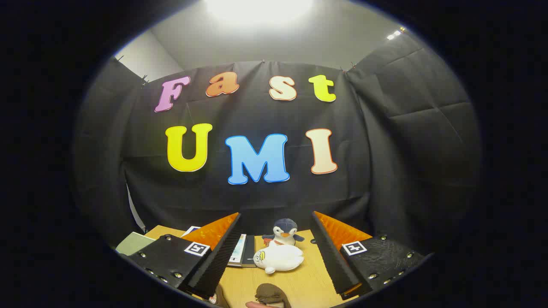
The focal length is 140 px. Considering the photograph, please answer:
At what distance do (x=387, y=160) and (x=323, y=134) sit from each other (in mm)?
424

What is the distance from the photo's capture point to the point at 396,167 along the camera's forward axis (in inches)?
21.97

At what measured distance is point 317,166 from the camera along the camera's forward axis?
30.83 inches

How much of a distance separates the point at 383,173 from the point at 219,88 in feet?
3.849

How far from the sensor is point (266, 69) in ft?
2.545

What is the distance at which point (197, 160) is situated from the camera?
0.715m

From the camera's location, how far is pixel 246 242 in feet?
1.781

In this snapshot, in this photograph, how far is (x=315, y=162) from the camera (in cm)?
78.3

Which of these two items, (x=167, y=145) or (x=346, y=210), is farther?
(x=346, y=210)

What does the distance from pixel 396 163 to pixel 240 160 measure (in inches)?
33.88

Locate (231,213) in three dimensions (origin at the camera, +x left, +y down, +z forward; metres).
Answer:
(0.275, 0.356, 0.724)

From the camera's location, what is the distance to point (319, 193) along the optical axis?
2.603ft

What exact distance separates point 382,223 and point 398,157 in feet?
1.490

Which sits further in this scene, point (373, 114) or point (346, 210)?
point (346, 210)

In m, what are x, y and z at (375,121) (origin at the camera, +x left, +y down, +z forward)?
(-0.598, -0.273, 0.696)

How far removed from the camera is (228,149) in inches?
29.26
